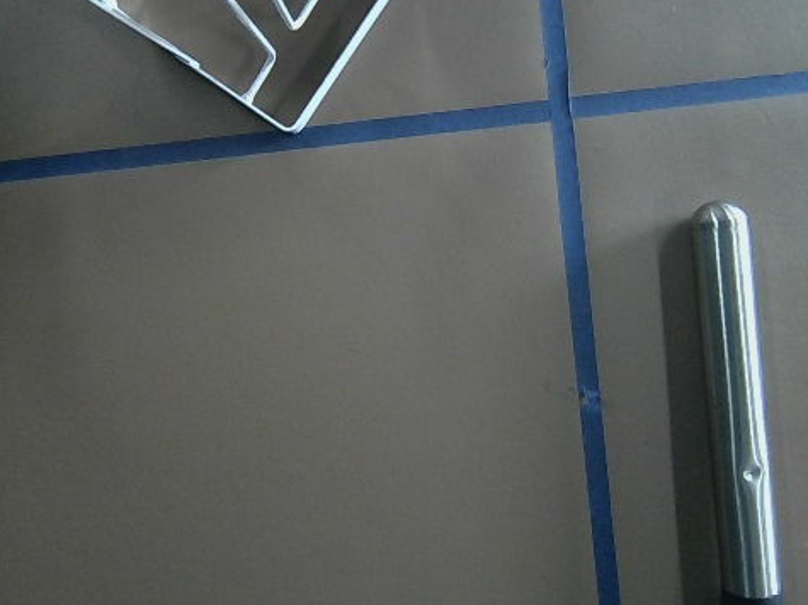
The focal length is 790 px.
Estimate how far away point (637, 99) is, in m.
0.360
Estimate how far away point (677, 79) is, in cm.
35.9
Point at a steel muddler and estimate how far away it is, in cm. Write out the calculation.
Pixel: (739, 403)
Edges: (710, 425), (766, 421)
Size in pixels = sqrt((766 - 710)^2 + (425 - 421)^2) = 56 px
Physical size ≈ 2.4 cm
Distance = focal length * physical size / size in pixels = 790 * 2.4 / 56 = 33.9 cm
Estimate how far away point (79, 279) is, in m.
0.374
